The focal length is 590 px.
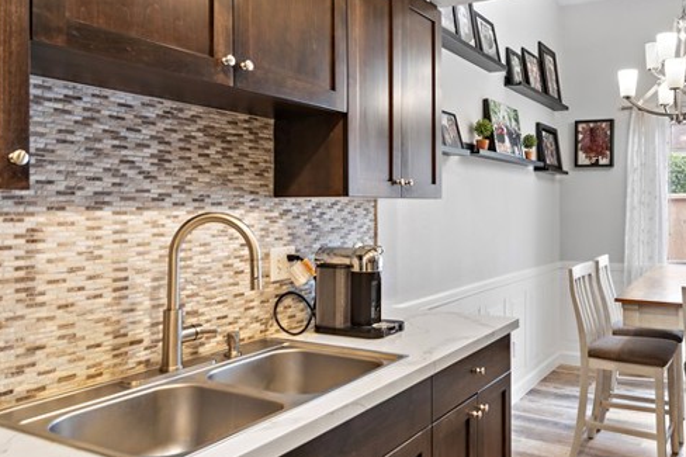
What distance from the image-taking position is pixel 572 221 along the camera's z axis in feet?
15.7

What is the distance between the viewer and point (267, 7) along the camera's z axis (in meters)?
1.63

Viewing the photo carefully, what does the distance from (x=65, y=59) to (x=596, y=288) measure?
9.62ft

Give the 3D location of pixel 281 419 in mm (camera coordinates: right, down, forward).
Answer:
(-112, 395, 1267)

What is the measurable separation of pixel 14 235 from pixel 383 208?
1504mm

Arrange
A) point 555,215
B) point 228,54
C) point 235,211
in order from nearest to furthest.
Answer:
point 228,54, point 235,211, point 555,215

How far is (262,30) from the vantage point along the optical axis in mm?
1618

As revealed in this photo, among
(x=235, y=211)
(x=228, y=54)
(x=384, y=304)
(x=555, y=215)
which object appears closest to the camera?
(x=228, y=54)

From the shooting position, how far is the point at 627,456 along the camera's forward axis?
298cm

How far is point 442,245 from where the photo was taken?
311 cm

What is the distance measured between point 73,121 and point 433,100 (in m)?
1.34

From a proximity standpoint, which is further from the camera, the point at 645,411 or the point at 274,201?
the point at 645,411

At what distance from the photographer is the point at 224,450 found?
112cm

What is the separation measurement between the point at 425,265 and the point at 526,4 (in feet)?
7.48

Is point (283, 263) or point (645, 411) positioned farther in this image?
point (645, 411)

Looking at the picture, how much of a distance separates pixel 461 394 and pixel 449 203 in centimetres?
147

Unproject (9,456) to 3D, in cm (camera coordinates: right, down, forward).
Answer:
(-57, 40, 116)

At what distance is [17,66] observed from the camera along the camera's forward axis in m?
1.13

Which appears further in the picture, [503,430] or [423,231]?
[423,231]

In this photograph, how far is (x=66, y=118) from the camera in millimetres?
1518

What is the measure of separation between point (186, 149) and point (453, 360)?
1006 millimetres

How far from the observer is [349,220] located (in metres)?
2.44

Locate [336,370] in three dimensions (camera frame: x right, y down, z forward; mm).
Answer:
(-1, 417, 1770)
